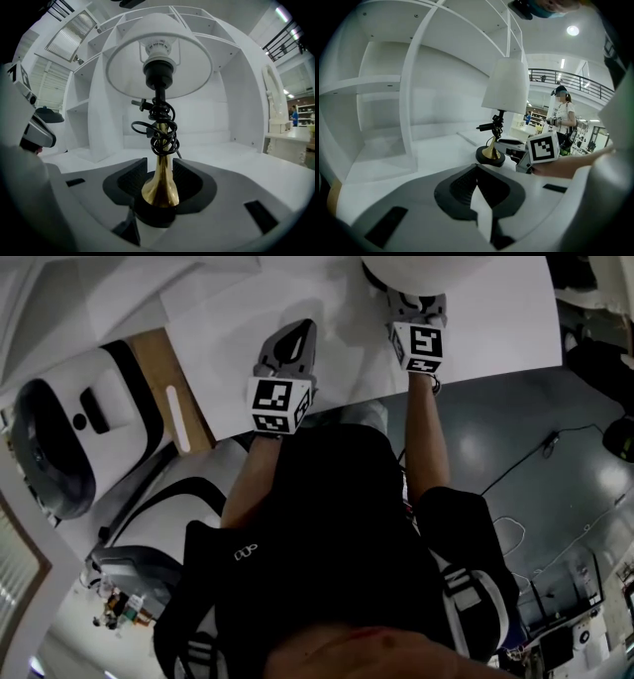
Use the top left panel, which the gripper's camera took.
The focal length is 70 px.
<question>Please tell me the depth of the surface at (117, 116) as seen from the camera. Report lengths in m. Reply in plain English.</question>
<answer>Somewhere near 0.42 meters.</answer>
<question>Order the surface at (215, 94) and the surface at (96, 94) by distance to the camera: which is closest? Reply in plain English.</question>
<answer>Going with the surface at (96, 94).</answer>
<question>i need the depth for the surface at (204, 104)
Report lengths in m. Reply in plain English.</question>
<answer>Maybe 0.42 meters.</answer>
<question>closest to cam between the surface at (125, 130) and the surface at (94, 165)? Reply in plain English.</question>
<answer>The surface at (94, 165) is closest.</answer>
<question>depth of the surface at (116, 108)
Report lengths in m. Reply in plain English.</question>
<answer>Roughly 0.41 meters from the viewpoint.</answer>
<question>what is distance between the surface at (117, 116) and the surface at (125, 130)
Report lengths in m. Reply in plain English.</question>
<answer>About 0.12 meters.</answer>
